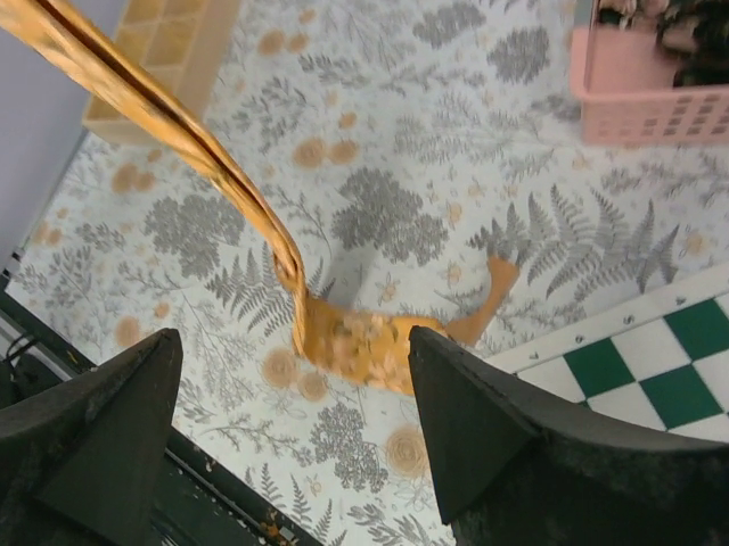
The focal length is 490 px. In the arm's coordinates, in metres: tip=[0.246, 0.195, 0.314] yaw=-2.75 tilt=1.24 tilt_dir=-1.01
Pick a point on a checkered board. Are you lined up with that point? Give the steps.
Checkered board: pixel (665, 363)
Where the gripper would land if lowered vertically: (459, 406)
Offset right in the picture ≈ 0.150 m
Offset up in the picture ≈ 0.026 m
Picture right, in the arm's axes = (cos(yaw), sin(yaw)) = (cos(-2.75), sin(-2.75)) = (-0.924, -0.382)
Picture up, in the arm's axes = (-sin(yaw), cos(yaw)) = (0.382, -0.924)
Move = offset right × picture right + offset up × picture up = 0.150 × (-0.924, -0.382) + 0.026 × (0.382, -0.924) = (-0.129, -0.081) m
New position = tip + move = (0.246, 0.195) + (-0.129, -0.081) = (0.117, 0.114) m
Distance to move = √((-0.129)² + (-0.081)²) = 0.152 m
Lined up (within 0.02 m)? 0.152 ≥ 0.02, so no
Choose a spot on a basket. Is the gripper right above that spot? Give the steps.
Basket: pixel (638, 113)
Where the gripper would land if lowered vertically: (459, 406)
Offset right in the picture ≈ 0.159 m
Offset up in the picture ≈ 0.203 m
Picture right, in the arm's axes = (cos(yaw), sin(yaw)) = (cos(-2.75), sin(-2.75)) = (-0.924, -0.382)
Picture up, in the arm's axes = (-sin(yaw), cos(yaw)) = (0.382, -0.924)
Move = offset right × picture right + offset up × picture up = 0.159 × (-0.924, -0.382) + 0.203 × (0.382, -0.924) = (-0.069, -0.248) m
New position = tip + move = (0.246, 0.195) + (-0.069, -0.248) = (0.177, -0.053) m
Distance to move = √((-0.069)² + (-0.248)²) = 0.257 m
Lined up (within 0.02 m)? 0.257 ≥ 0.02, so no
